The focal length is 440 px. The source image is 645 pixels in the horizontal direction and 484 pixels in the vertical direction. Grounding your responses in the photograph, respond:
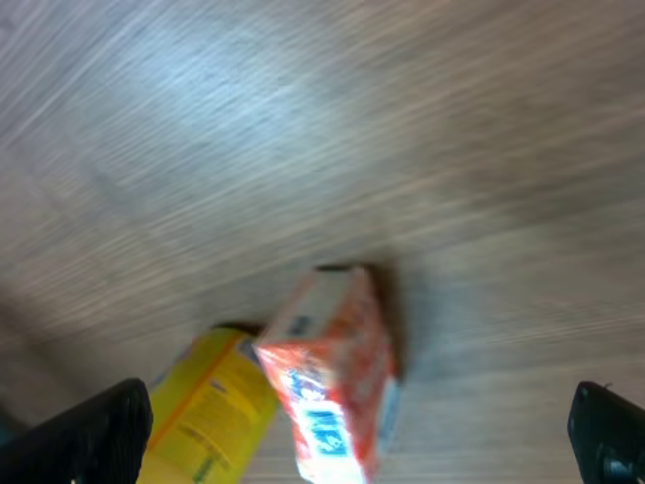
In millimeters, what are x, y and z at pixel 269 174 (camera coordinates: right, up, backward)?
(-21, 28, -179)

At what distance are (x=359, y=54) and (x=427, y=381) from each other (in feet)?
0.474

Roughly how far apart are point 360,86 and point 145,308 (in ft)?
0.569

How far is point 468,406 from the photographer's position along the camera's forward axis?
0.653 feet

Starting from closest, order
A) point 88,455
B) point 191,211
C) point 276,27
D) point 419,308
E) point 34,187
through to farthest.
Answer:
point 88,455 < point 276,27 < point 419,308 < point 191,211 < point 34,187

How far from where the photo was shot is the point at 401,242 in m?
0.172

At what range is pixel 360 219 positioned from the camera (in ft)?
0.570

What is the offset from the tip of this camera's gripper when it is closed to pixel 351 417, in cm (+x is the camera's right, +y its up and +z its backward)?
(0.2, -2.8, -6.1)

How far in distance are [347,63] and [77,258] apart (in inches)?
7.41

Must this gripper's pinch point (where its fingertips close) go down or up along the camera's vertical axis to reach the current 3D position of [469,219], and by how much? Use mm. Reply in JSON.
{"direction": "up", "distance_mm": 43}

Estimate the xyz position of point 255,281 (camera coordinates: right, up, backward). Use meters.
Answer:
(-0.031, -0.019, -0.210)

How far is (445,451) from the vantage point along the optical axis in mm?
218

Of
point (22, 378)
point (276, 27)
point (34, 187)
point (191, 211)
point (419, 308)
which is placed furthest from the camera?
point (22, 378)

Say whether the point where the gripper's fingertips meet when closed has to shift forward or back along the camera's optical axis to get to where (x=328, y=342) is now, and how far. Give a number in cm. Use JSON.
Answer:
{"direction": "forward", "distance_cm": 5.3}

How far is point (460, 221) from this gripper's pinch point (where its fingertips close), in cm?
8.9

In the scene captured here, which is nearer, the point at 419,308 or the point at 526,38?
the point at 526,38

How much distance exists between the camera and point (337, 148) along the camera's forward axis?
0.164 meters

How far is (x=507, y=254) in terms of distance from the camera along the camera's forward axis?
0.520ft

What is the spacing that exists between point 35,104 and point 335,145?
0.475 ft

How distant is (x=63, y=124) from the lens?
0.208m

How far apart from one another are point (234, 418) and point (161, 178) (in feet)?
0.361

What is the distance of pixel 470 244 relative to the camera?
16.2 cm

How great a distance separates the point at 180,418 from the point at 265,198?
95 mm

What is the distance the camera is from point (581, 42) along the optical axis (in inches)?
4.76

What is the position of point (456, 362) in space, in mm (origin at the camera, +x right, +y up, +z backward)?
(60, -54, -190)

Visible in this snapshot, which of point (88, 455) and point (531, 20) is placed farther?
point (531, 20)
